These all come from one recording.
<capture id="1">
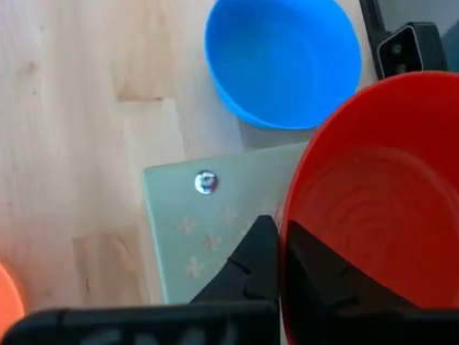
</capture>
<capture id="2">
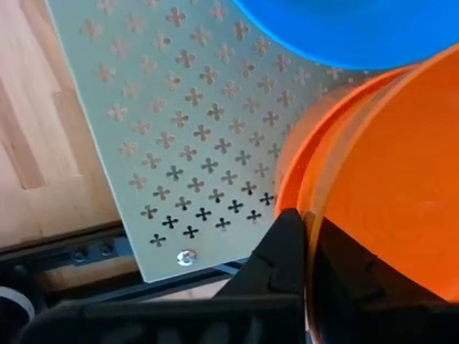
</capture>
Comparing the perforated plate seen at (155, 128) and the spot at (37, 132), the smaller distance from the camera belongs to the perforated plate seen at (155, 128).
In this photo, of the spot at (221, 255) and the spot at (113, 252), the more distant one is the spot at (113, 252).
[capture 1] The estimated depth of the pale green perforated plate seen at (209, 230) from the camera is 134 millimetres.
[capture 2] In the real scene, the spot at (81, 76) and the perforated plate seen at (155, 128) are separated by 34 millimetres, point to point.
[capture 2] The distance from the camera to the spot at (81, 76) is 146 millimetres.
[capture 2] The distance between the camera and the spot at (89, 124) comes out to 154 millimetres.
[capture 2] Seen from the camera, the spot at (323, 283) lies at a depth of 79 millimetres.
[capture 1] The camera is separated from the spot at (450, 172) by 143 millimetres.
